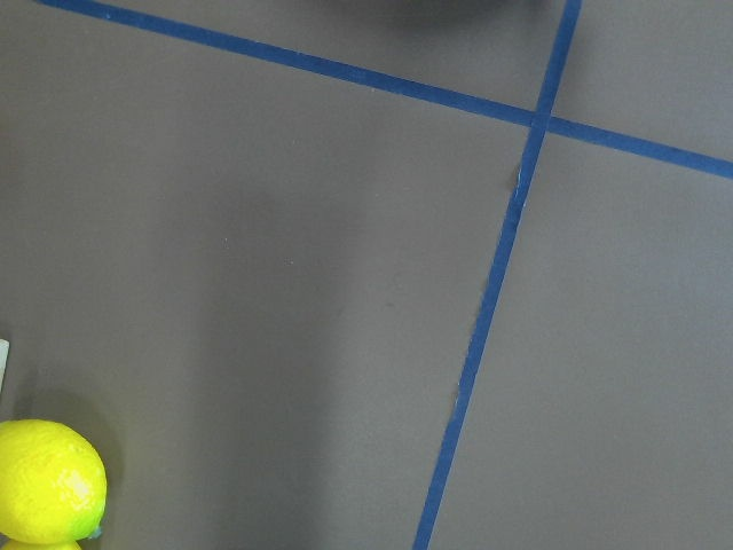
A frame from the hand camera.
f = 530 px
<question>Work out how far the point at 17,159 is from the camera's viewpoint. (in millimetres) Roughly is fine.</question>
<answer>354</answer>
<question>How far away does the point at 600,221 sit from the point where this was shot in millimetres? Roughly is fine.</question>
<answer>344</answer>
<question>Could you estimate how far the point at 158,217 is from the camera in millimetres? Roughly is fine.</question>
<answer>354</answer>
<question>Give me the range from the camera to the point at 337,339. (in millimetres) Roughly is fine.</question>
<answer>355</answer>
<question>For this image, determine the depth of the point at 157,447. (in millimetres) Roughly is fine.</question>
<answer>364</answer>
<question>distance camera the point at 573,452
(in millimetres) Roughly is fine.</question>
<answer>355</answer>
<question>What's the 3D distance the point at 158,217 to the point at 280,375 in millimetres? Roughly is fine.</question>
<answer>133</answer>
